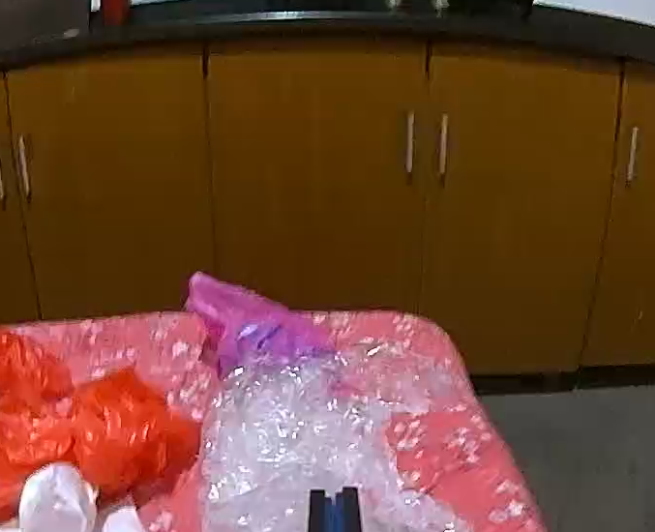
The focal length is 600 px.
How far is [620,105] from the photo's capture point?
1.017 metres

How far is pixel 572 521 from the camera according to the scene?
0.879 meters

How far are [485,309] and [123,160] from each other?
2.449ft

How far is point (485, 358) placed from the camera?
119.4 cm

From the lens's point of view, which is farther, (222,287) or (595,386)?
(595,386)

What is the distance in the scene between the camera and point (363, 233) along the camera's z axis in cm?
109.3

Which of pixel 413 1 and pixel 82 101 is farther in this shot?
pixel 413 1

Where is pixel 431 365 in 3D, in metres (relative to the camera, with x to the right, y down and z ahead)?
(0.071, 0.066, 0.395)

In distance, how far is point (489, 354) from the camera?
1.193 meters

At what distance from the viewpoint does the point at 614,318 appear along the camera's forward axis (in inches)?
46.16

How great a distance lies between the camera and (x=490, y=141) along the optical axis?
3.418 ft

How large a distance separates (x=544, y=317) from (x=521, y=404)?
0.661 ft

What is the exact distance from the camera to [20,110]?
980mm

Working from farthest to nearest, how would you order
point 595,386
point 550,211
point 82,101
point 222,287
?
point 595,386 → point 550,211 → point 82,101 → point 222,287

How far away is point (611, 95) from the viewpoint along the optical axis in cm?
101.0

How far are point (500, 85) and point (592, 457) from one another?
2.371 feet

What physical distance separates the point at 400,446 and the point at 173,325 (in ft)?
0.692

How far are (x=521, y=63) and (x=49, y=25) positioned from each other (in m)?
1.182

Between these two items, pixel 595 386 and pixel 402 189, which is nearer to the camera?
pixel 402 189

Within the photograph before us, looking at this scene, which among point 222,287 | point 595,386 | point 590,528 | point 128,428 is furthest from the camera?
point 595,386

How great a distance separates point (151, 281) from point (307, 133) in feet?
1.328

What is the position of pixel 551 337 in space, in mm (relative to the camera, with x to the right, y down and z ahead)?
(471, 139, 1182)

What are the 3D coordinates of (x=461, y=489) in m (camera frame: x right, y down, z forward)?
(0.067, 0.110, 0.277)
